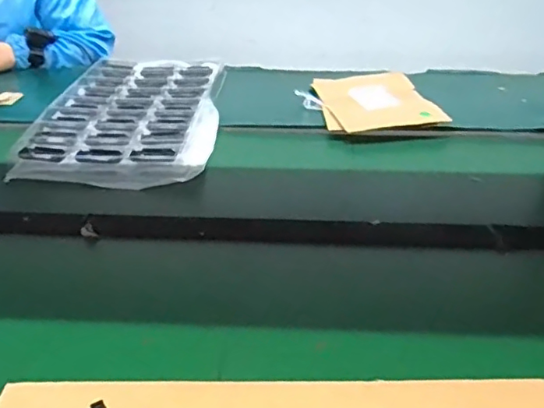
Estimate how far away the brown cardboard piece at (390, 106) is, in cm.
112.3
